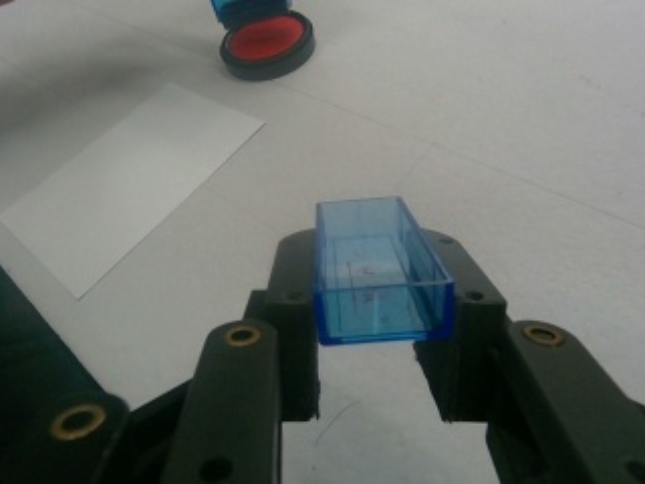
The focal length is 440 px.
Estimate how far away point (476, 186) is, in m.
0.219
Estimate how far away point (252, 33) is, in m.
0.320
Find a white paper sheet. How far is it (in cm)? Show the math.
Location: (85, 216)
Edge pixels: (39, 258), (207, 98)
Span in the image = √((207 - 39)² + (258 - 98)²) = 232 px
True span ≈ 14.6 cm
Distance from the camera = focal length · true span / span in the image = 440 · 14.6 / 232 = 27.7 cm
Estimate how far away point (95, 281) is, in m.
0.232
